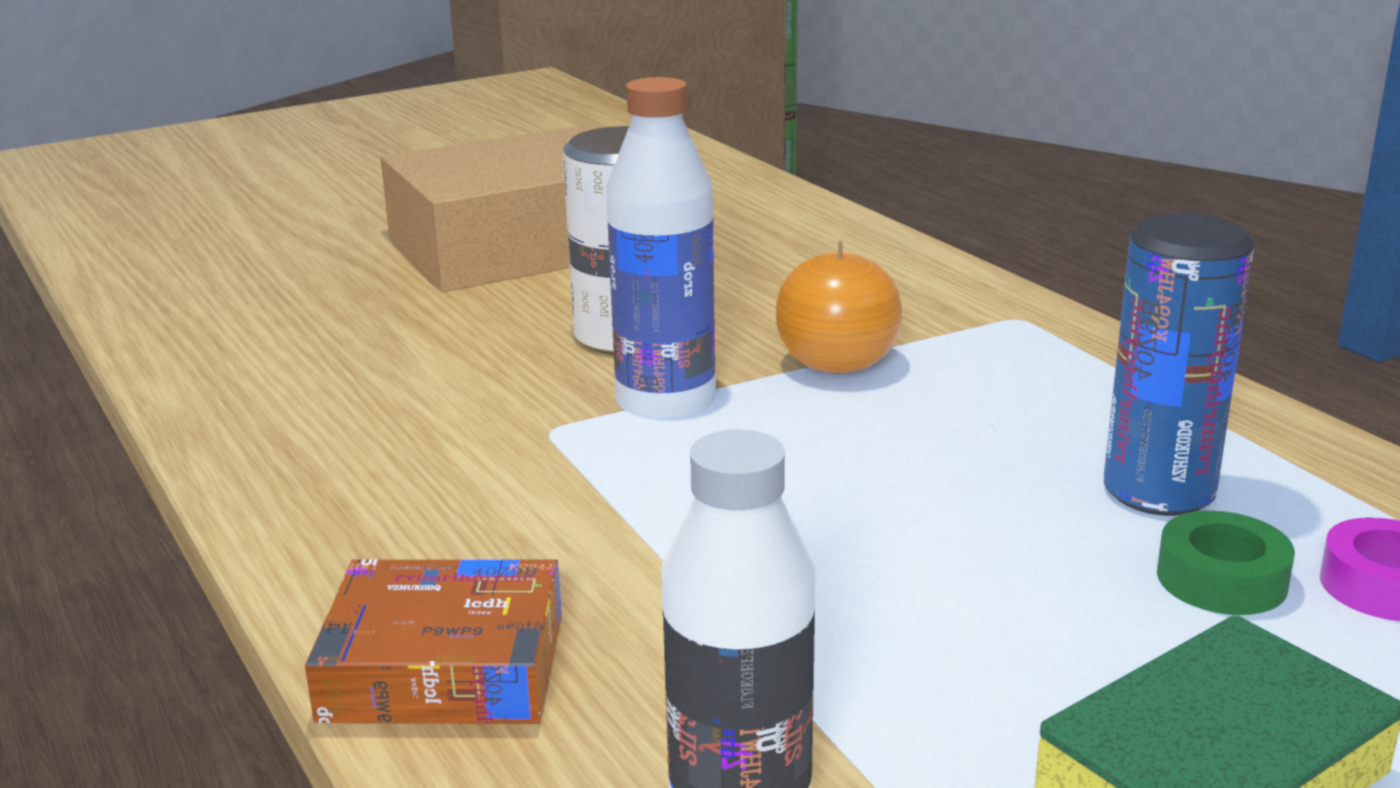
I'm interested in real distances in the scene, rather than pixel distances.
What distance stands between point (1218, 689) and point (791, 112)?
2990 mm

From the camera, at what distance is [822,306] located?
0.824 meters

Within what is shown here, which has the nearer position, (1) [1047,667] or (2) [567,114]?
(1) [1047,667]

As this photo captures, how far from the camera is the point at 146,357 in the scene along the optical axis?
2.955 feet

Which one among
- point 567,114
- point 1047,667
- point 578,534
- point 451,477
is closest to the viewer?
point 1047,667

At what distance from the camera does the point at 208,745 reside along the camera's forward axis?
1725mm

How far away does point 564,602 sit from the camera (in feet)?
2.153

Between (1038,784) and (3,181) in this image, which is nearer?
(1038,784)

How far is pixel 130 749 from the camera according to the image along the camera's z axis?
67.75 inches

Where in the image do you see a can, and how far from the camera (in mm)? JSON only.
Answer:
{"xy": [1176, 361], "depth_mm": 675}

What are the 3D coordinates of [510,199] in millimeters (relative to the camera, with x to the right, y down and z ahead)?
(-123, -126, 983)

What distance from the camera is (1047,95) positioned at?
12.377 ft

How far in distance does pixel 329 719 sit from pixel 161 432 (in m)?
0.291

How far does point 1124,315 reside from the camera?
0.691 metres

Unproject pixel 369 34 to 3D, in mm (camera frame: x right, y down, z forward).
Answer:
(-997, -1084, 4567)

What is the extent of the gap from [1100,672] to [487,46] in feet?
4.895

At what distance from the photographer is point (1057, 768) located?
1.720 feet

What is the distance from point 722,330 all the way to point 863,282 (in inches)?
4.85
